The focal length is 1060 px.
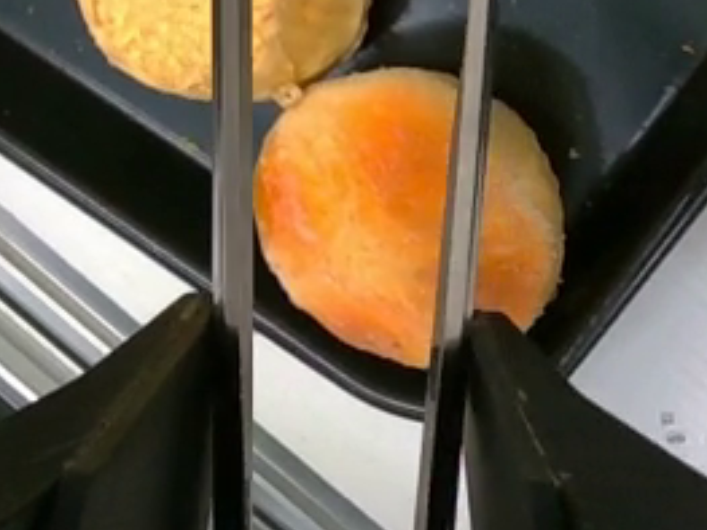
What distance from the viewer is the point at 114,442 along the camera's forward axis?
94mm

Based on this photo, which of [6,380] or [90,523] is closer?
[90,523]

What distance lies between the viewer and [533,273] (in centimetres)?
21.2

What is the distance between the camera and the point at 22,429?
0.325 feet

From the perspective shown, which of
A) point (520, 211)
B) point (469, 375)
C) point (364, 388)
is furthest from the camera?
point (364, 388)

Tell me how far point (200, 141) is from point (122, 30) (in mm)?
53

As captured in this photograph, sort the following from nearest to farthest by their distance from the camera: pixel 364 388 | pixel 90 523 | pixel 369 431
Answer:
1. pixel 90 523
2. pixel 364 388
3. pixel 369 431

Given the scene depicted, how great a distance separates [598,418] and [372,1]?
152 mm

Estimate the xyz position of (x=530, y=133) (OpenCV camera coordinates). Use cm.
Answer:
(3.6, -2.7, 21.3)

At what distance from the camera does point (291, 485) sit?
0.303 meters

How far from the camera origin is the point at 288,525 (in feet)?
1.019

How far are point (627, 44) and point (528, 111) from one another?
0.086 ft

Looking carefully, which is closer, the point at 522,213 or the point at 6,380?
the point at 522,213

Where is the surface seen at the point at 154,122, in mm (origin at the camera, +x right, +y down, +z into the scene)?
(-50, -36, 266)

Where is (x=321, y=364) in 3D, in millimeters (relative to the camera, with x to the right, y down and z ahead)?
(-7, 23, 248)

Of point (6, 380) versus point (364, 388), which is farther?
point (6, 380)

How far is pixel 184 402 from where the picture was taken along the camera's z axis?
106 mm

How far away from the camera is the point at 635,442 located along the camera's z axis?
9.2cm

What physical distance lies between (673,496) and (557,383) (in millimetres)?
30

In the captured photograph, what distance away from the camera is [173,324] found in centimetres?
13.4

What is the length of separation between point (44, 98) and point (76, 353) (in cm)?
8.8

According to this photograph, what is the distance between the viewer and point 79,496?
0.267 feet

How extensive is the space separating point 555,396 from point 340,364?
0.472 feet
